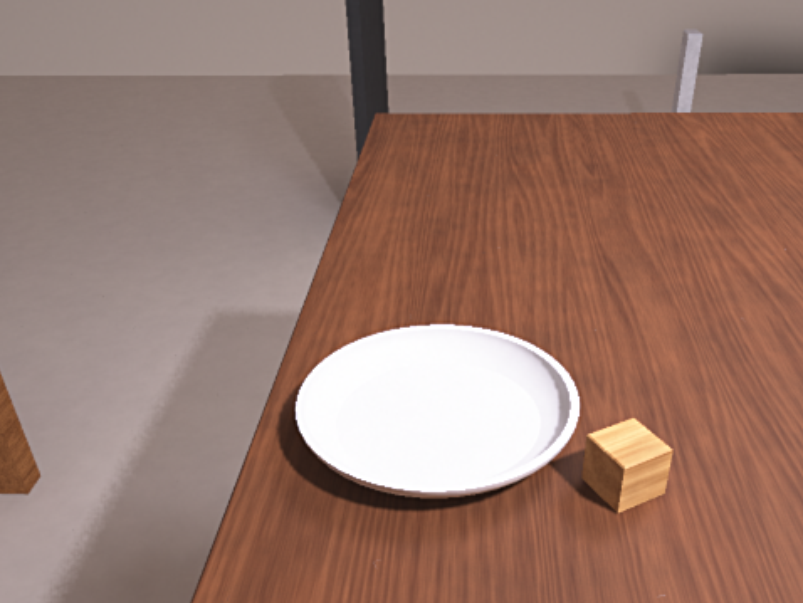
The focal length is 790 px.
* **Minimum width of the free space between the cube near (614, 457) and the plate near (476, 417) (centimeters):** 1.1
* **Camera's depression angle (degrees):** 29
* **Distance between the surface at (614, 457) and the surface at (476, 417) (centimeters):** 10.1
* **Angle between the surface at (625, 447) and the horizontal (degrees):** 0
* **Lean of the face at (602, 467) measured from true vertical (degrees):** 0
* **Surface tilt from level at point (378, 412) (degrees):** 0
